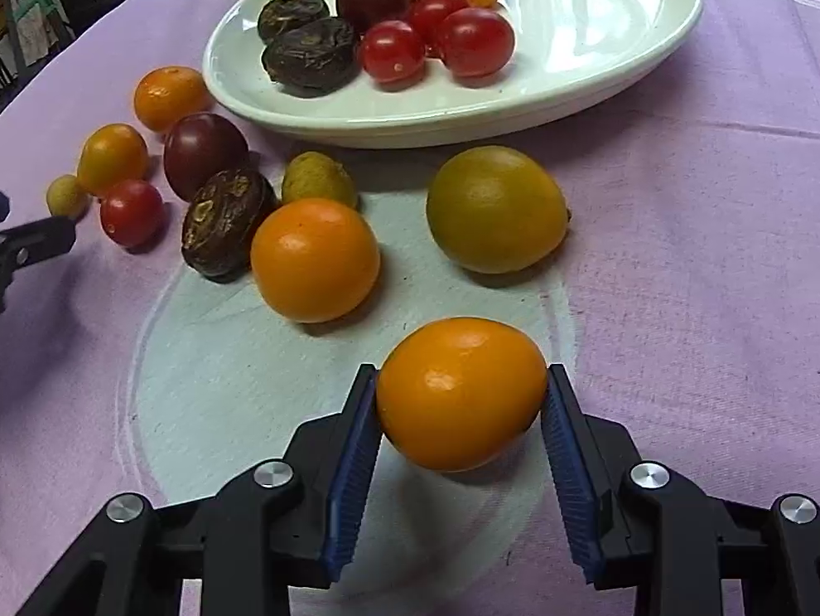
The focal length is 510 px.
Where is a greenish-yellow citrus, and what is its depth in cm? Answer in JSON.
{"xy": [496, 210], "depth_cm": 13.8}
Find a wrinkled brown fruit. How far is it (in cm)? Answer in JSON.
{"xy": [227, 222], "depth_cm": 16.4}
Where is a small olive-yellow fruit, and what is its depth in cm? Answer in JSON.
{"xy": [318, 181], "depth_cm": 16.9}
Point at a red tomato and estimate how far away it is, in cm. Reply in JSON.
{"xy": [132, 212], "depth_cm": 18.1}
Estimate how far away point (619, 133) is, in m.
0.190
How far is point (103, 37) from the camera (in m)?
0.373
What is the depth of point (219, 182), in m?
0.176
